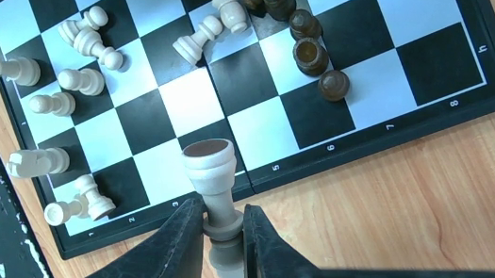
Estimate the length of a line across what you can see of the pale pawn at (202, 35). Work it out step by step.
Actual span ~ 2.7 cm
Opposite edges: (182, 56), (218, 20)
Span in the image = sqrt((218 - 182)**2 + (56 - 20)**2) = 51 px
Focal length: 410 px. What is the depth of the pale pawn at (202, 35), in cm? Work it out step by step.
Depth = focal length * actual span / span in the image = 410 * 2.7 / 51 = 21.7 cm
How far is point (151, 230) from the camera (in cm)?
25.2
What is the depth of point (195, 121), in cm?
23.4
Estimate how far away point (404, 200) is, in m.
0.224
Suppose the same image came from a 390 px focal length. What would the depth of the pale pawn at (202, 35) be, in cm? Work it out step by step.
Depth = focal length * actual span / span in the image = 390 * 2.7 / 51 = 20.6 cm
